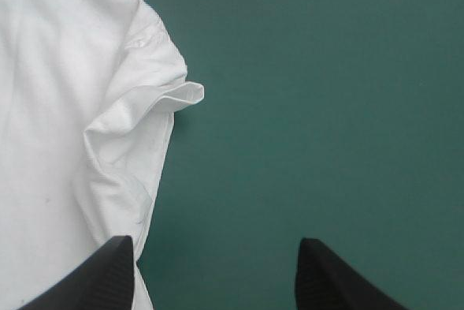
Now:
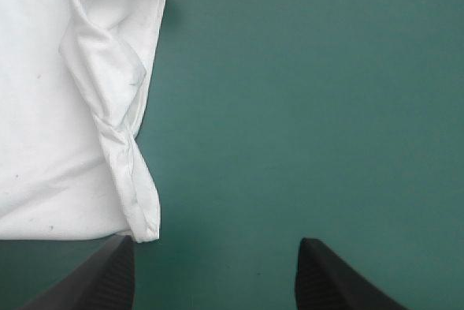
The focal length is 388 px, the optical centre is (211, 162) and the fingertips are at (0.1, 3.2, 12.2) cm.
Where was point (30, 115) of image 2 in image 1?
[37, 240]
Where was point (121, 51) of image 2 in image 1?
[130, 194]
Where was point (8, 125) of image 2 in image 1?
[16, 249]
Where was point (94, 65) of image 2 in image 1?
[104, 211]
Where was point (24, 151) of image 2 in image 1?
[30, 275]
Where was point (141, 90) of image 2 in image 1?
[146, 220]
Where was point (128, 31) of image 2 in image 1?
[135, 155]
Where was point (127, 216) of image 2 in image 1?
out of view
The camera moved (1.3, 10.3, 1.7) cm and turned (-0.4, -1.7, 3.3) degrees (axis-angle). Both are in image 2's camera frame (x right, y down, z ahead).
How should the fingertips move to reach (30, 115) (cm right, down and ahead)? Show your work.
Match in image 1: (37, 240)
Lens distortion: small
With the camera's turn undone = (37, 240) rotated by (0.4, 1.7, -3.3) degrees = (55, 246)
Shift in y = 246 - 115 = 131 px
Pixels from centre = 246 - 162 = 84 px
Depth = (focal length * move down - pixels from centre * move ahead) / shift = (388 * 10.3 - 84 * 1.7) / 131 = (3996.4 - 142.8) / 131 = 3853.6 / 131 = 29.4 cm
Right of the camera = (x - centre x) * depth / focal length = (30 - 211) * 29.4 / 388 = -13.7 cm
Down from the camera = (y - centre y) * depth / focal length = (115 - 162) * 29.4 / 388 = -3.6 cm
From the fingertips = (right, down, depth) - fingertips = (-13.7, -3.6, 29.4) - (0.1, 3.2, 12.2) = (-13.8, -6.8, 17.2) cm
Is that point where the fingertips would close? no
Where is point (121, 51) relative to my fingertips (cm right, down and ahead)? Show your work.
Match in image 1: (130, 194)
Lens distortion: small
With the camera's turn undone = (130, 194) rotated by (0.4, 1.7, -3.3) degrees = (144, 195)
Shift in y = 195 - 51 = 144 px
Pixels from centre = 195 - 162 = 33 px
Depth = (focal length * move down - pixels from centre * move ahead) / shift = (388 * 10.3 - 33 * 1.7) / 144 = (3996.4 - 56.1) / 144 = 3940.3 / 144 = 27.4 cm
Right of the camera = (x - centre x) * depth / focal length = (121 - 211) * 27.4 / 388 = -6.4 cm
Down from the camera = (y - centre y) * depth / focal length = (51 - 162) * 27.4 / 388 = -7.8 cm
From the fingertips = (right, down, depth) - fingertips = (-6.4, -7.8, 27.4) - (0.1, 3.2, 12.2) = (-6.5, -11.0, 15.2) cm
Is that point where the fingertips would close? no
